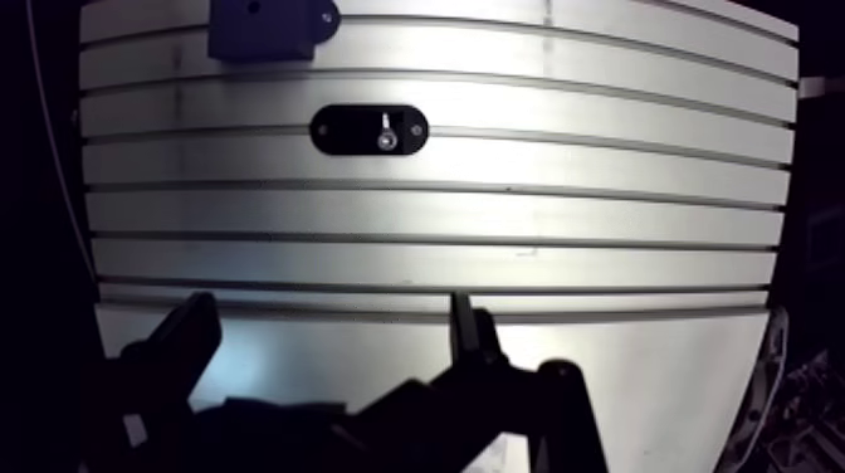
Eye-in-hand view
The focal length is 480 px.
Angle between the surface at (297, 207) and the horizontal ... 0 deg
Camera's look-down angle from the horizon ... 75 deg
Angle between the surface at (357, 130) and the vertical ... 85 deg
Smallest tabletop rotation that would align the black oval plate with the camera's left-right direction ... 1 deg
